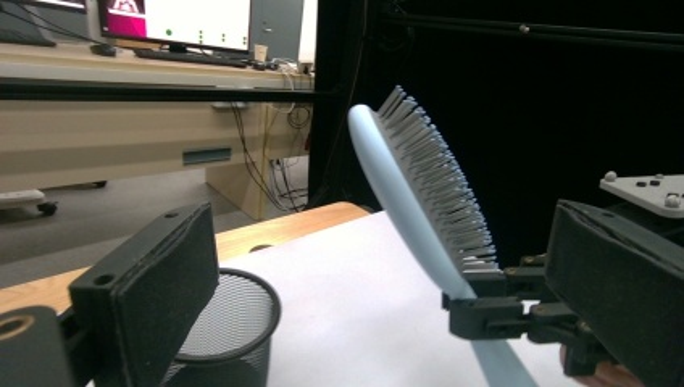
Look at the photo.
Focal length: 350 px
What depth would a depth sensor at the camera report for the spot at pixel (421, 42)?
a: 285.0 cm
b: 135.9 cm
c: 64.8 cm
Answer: b
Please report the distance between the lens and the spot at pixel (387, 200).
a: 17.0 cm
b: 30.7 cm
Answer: a
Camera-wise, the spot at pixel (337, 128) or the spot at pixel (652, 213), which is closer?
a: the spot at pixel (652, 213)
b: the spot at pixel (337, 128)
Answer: a
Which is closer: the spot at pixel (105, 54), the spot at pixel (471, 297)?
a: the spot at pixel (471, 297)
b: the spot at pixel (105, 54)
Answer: a
